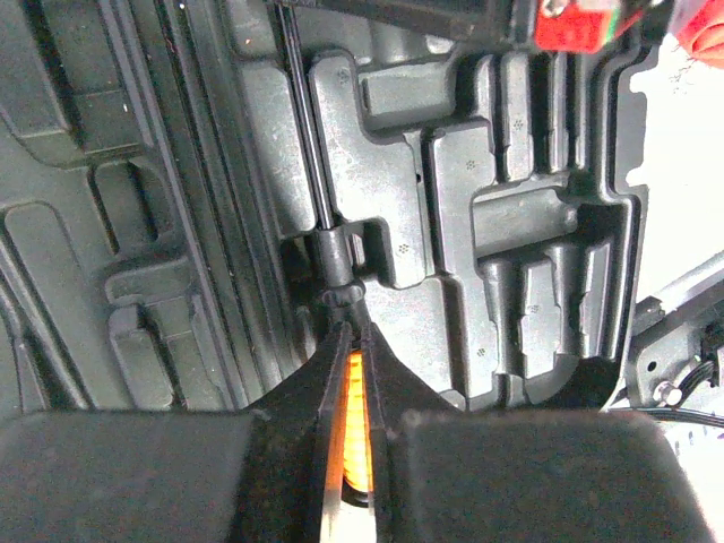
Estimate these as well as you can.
[request] So how far away from us is the spot at x=332, y=424 in this picture? Measure in centimetres.
[reply] 7.5 cm.
[request] So how far away from us is the spot at x=610, y=132 in this picture? Measure in centimetres.
[reply] 15.9 cm.
[request] So how far away from us is the spot at x=70, y=127 in this picture? Measure in centimetres.
[reply] 11.5 cm.
[request] So how far away from us is the spot at x=258, y=259 in this picture? Measure in centimetres.
[reply] 14.1 cm.
[request] So how far away from us is the spot at x=52, y=46 in this picture? Measure in centimetres.
[reply] 11.4 cm.
